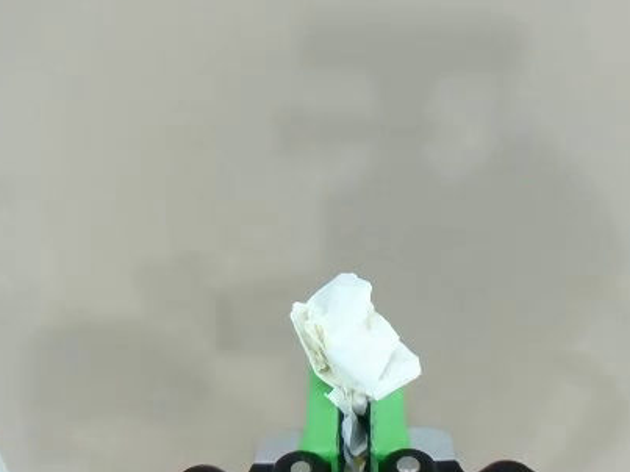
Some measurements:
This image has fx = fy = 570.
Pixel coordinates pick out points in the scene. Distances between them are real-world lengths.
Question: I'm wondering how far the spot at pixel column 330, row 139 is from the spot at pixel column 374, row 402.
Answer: approx. 4.5 inches

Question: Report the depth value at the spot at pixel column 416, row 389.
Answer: approx. 8.8 inches

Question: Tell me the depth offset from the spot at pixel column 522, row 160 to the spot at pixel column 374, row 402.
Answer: approx. -3.1 inches

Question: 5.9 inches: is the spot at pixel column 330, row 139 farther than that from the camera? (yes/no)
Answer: yes

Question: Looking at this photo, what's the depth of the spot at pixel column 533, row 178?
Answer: approx. 8.0 inches

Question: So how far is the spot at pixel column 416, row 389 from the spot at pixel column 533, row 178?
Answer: approx. 3.8 inches

